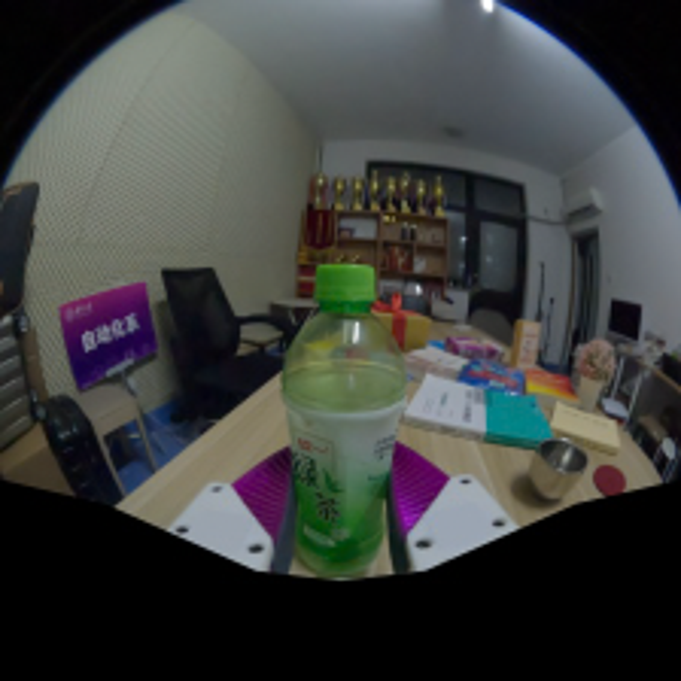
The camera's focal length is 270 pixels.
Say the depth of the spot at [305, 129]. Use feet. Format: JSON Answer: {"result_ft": 8.2}
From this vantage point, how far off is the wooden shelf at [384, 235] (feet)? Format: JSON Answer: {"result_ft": 9.8}
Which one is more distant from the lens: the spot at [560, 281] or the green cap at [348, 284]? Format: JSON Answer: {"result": "spot at [560, 281]"}
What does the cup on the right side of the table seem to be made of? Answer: It seems to be made of shiny metal.
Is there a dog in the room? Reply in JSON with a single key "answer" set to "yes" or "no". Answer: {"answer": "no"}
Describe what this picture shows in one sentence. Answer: A wide-angle view of an office shows a green-capped drink bottle between the gripper's jaws at a wooden table with books and a cup, with chairs, a purple sign and a shelf topped with gold trophies around it.
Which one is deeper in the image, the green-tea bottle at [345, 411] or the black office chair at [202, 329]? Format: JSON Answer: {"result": "black office chair"}
